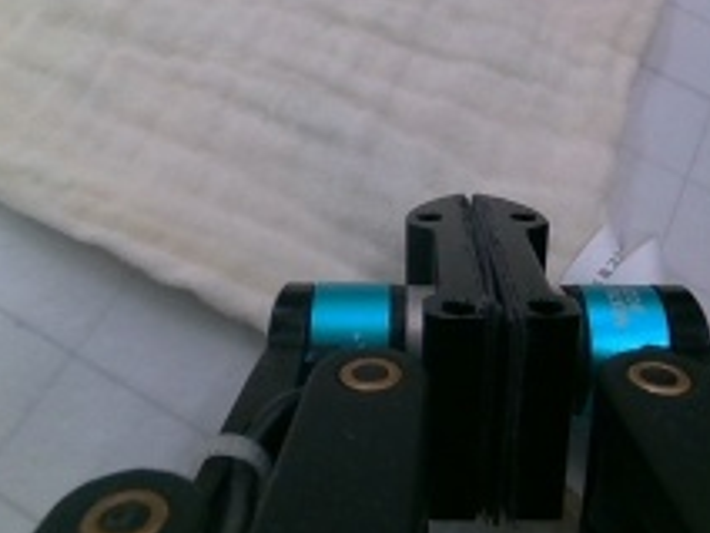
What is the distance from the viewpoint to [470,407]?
8.0 cm

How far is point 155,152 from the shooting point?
0.402ft

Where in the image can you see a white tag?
(611, 263)

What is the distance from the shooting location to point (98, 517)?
60 millimetres

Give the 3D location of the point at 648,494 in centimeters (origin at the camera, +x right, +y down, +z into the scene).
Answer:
(2.5, 2.0, 6.2)

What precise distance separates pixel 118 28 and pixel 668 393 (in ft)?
0.371

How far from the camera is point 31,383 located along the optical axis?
0.342 feet

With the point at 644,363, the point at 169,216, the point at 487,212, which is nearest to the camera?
the point at 644,363

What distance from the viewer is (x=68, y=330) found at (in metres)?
0.108

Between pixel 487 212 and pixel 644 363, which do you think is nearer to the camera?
pixel 644 363

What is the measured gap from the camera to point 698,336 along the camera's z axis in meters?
0.081

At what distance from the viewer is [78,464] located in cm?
10.0

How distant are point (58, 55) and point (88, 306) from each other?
0.050 metres

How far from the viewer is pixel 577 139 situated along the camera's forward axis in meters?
0.131

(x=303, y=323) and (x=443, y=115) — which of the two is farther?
(x=443, y=115)

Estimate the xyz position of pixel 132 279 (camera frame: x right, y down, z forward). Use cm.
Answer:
(-3.4, 0.2, 11.2)

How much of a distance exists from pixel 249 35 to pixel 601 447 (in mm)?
99

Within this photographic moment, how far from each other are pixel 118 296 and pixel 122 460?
0.96 inches
